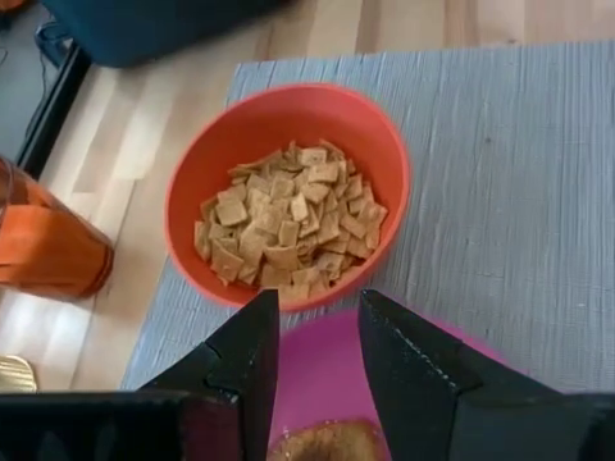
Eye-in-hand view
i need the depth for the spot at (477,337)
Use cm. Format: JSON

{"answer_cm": 24.9}

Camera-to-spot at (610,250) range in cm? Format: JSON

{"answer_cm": 25.0}

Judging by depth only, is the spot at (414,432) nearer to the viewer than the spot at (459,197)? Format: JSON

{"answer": true}

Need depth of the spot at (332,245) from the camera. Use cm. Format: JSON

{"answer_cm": 26.5}

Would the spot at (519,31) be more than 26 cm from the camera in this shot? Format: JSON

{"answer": true}

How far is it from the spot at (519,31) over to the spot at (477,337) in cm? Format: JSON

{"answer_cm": 24.2}

